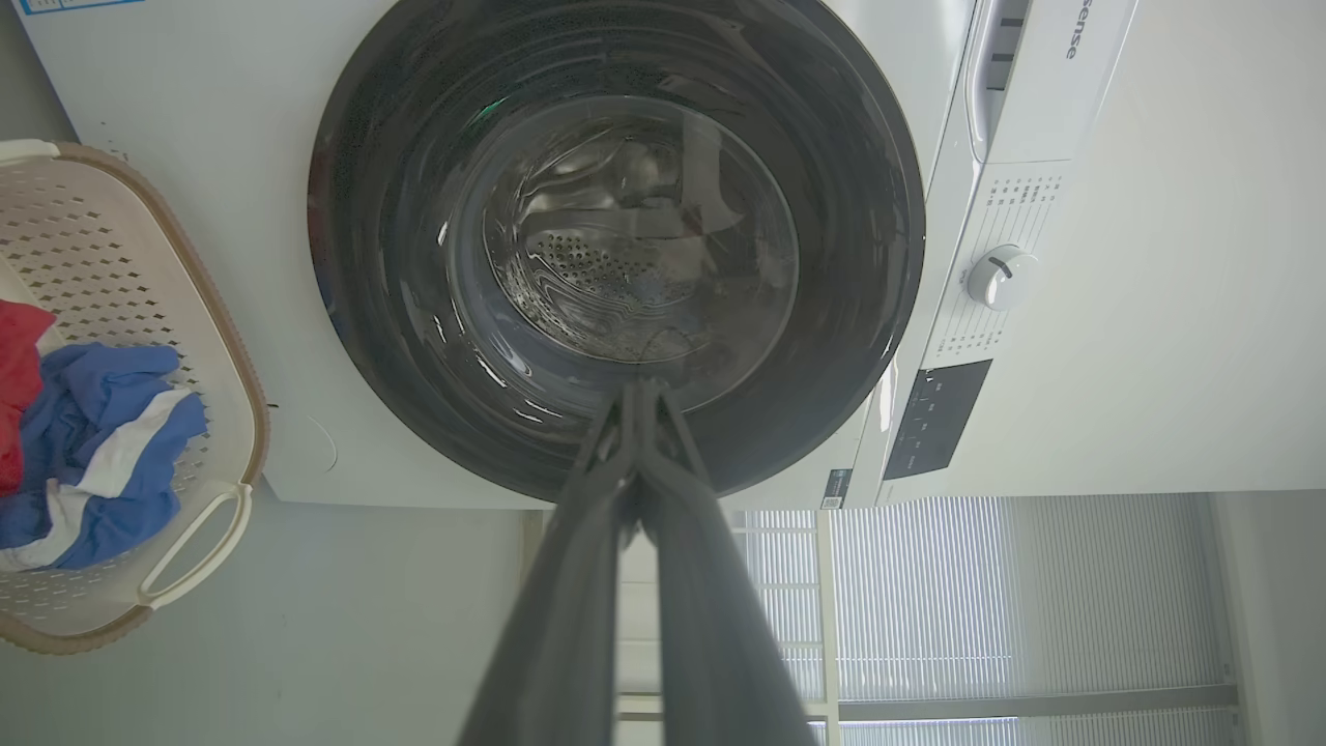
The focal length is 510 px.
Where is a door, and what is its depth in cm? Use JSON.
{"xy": [851, 207], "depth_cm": 40.5}
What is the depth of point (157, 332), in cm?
41.7
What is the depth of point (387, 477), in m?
0.60
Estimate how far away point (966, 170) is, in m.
0.41
